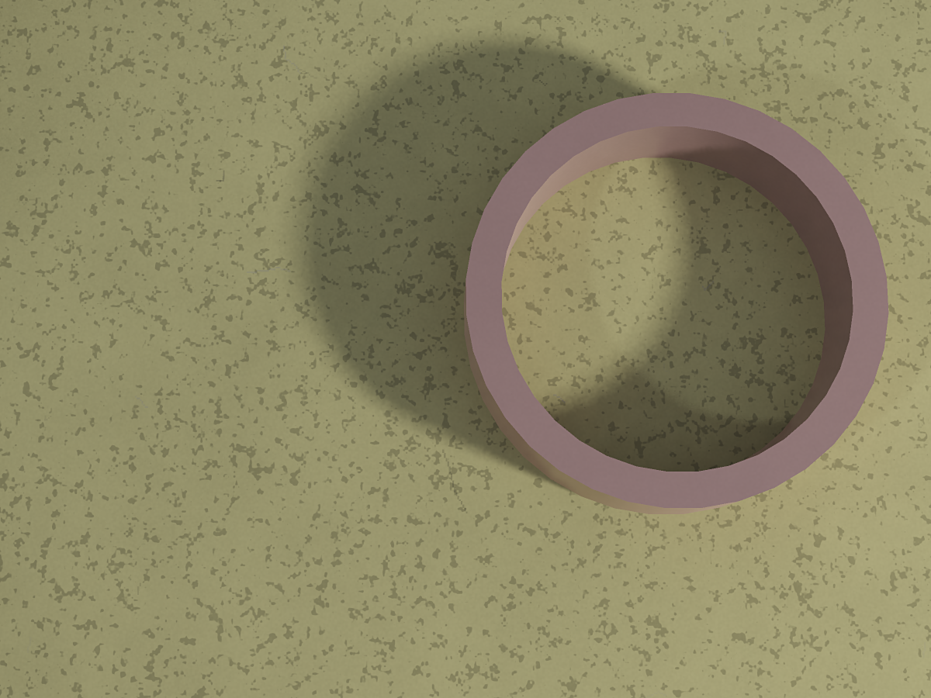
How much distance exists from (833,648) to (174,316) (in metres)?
0.167

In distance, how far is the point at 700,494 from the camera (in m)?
0.321

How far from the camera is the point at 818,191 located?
332 mm

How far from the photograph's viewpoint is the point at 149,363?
0.347m

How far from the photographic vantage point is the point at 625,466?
321mm

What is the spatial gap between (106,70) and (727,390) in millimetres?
163

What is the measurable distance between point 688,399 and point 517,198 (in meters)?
0.062

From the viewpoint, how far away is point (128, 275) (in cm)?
35.0

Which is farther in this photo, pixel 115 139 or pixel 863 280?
pixel 115 139

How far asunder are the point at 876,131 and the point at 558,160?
0.082 metres

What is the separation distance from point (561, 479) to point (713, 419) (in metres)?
0.040

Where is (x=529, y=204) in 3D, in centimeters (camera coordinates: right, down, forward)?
(1.4, -3.2, 33.4)

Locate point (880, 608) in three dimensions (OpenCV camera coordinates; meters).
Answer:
(0.093, 0.058, 0.341)

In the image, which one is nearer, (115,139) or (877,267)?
(877,267)

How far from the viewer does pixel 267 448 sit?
345mm

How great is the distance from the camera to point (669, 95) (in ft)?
1.098

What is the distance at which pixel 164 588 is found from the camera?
339 mm

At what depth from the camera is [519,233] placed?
35.2cm

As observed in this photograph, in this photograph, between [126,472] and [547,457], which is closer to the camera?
[547,457]

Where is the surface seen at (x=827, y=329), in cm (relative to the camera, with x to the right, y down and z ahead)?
(8.3, -0.4, 34.9)
